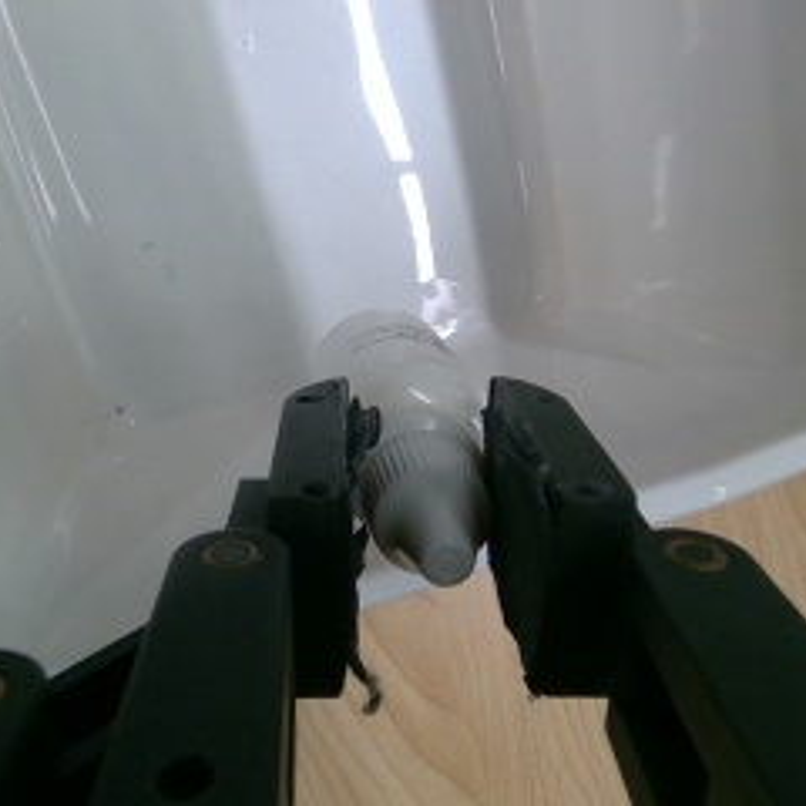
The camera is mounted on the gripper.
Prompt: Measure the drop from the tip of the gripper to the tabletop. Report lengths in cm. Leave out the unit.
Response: 13.5

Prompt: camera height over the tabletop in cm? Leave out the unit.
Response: 24.0

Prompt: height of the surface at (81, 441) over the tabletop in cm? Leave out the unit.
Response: 0.0

